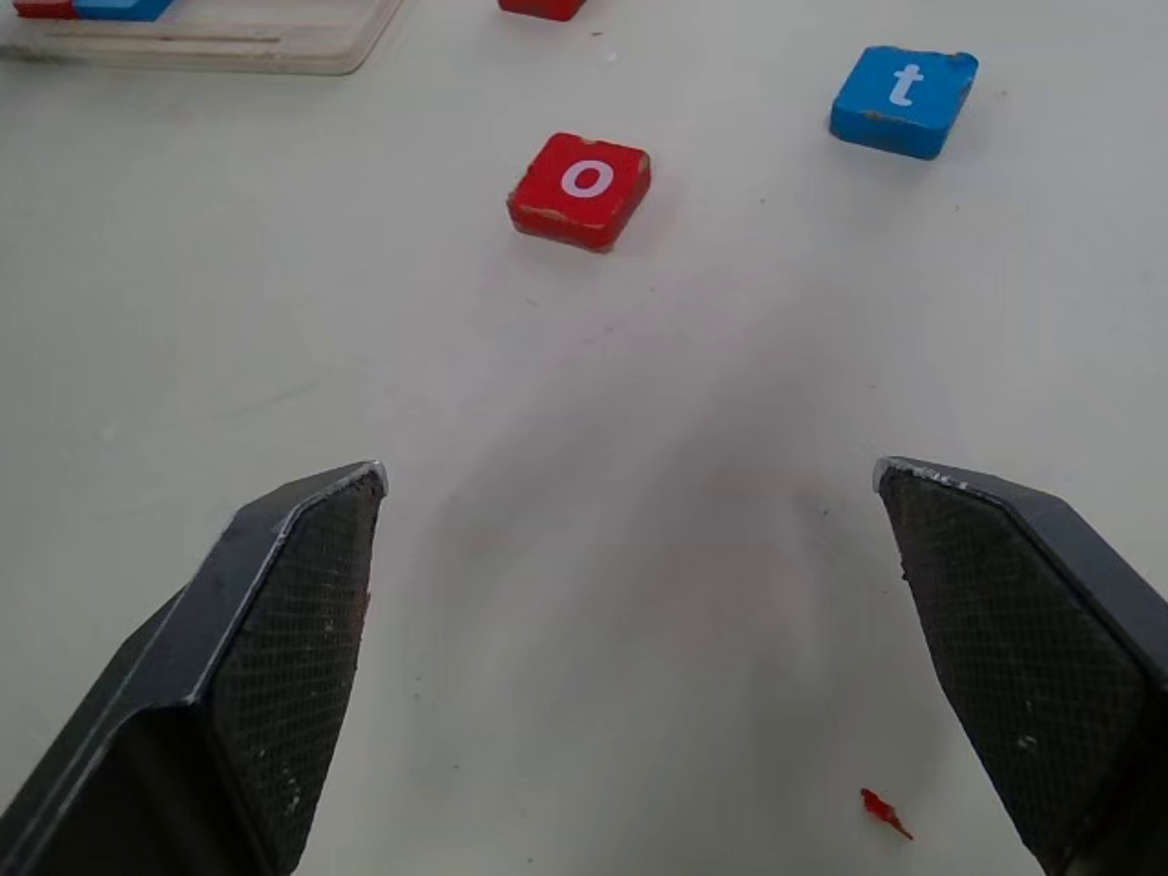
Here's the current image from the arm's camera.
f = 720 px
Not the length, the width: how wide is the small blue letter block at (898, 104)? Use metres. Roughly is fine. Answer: Somewhere near 0.03m.
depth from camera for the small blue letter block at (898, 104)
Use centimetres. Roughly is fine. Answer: About 18cm.
